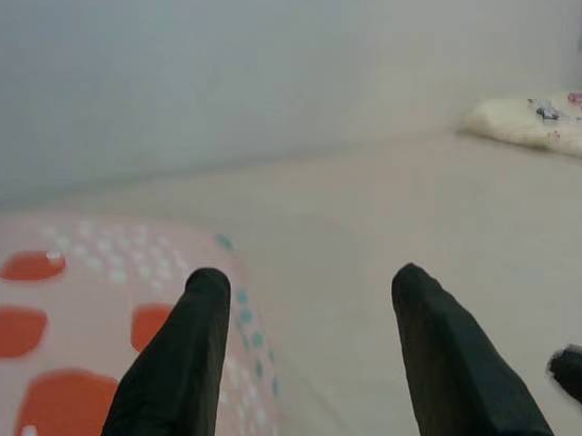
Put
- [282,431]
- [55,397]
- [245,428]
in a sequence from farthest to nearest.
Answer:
[282,431], [245,428], [55,397]

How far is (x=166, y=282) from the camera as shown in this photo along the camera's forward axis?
1.100 feet

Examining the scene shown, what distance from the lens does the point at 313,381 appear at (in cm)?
41.6

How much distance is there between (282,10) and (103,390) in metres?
0.808

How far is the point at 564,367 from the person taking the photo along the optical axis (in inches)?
7.38

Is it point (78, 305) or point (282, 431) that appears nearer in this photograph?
point (78, 305)

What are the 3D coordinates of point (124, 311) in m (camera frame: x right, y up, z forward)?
(-0.113, -0.064, 0.288)

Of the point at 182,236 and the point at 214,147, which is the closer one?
the point at 182,236

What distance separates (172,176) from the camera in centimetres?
85.8

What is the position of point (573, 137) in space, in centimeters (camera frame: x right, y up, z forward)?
(66.1, 19.0, 102.0)

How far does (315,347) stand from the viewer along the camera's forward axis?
1.494 ft

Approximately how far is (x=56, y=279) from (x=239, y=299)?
0.156m

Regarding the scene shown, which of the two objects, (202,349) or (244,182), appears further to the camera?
(244,182)

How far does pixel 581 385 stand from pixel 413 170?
2.497ft

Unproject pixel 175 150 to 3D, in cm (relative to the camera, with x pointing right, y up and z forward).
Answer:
(-23.4, 13.7, 85.6)

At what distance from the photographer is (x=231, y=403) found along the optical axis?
253mm

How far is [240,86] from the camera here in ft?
2.849

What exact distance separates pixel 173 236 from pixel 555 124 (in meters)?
1.058

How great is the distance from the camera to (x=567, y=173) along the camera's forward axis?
91.7cm

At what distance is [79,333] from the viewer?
0.252 meters

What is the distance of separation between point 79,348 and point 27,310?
0.144ft

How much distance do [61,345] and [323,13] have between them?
84.5 cm

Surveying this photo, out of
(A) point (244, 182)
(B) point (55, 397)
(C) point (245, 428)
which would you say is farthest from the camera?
(A) point (244, 182)
